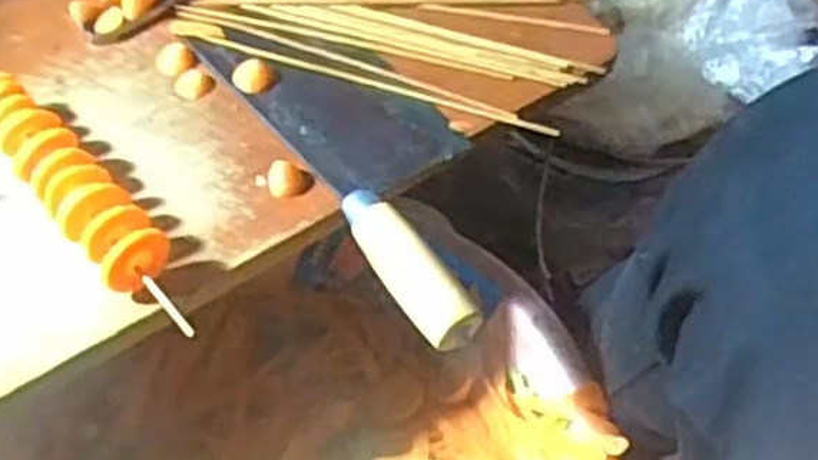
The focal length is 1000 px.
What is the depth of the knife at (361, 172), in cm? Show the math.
Edges: (276, 63), (476, 331)
Actual size across the view ≈ 19.0 cm
Apparent size = sqrt((476 - 276)^2 + (331 - 63)^2) = 334 px
Depth = focal length * actual size / apparent size = 1000 * 19.0 / 334 = 56.9 cm
